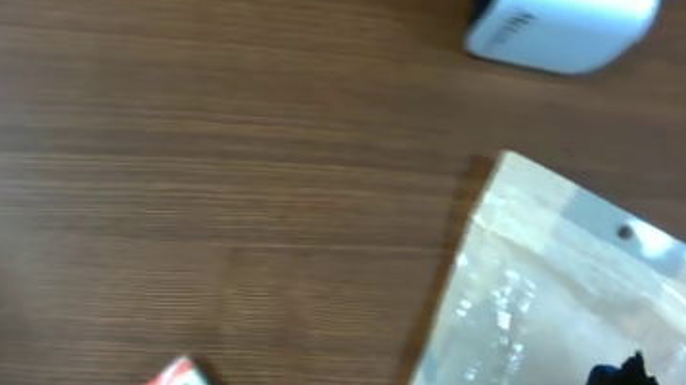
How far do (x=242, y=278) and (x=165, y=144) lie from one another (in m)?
0.081

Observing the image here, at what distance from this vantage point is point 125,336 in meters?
0.296

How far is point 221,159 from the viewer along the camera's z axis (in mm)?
326

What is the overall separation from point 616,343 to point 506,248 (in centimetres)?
8.5

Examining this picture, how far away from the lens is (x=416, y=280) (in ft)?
1.138

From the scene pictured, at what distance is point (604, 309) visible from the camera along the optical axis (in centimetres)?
37.8

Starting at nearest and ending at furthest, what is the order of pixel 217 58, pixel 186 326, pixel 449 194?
pixel 186 326 → pixel 217 58 → pixel 449 194

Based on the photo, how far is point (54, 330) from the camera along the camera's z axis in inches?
11.27

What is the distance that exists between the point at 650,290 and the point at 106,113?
32.8 centimetres

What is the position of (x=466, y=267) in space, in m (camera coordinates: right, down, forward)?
(0.067, 0.041, 0.357)

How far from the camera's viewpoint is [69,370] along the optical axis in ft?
0.936

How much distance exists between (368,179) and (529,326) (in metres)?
0.122

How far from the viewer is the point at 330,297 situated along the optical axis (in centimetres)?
33.1

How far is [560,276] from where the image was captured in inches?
14.70

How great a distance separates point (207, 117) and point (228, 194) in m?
0.043

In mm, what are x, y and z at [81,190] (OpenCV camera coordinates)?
(-132, -1, 301)

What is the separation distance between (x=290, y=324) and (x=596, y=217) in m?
0.195

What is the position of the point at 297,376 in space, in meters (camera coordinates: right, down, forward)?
(-0.024, 0.094, 0.318)

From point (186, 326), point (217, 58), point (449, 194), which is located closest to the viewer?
point (186, 326)

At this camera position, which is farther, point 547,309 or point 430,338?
point 547,309

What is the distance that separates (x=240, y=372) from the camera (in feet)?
1.016

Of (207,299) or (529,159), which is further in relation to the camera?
(529,159)

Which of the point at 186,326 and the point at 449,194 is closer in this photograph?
the point at 186,326
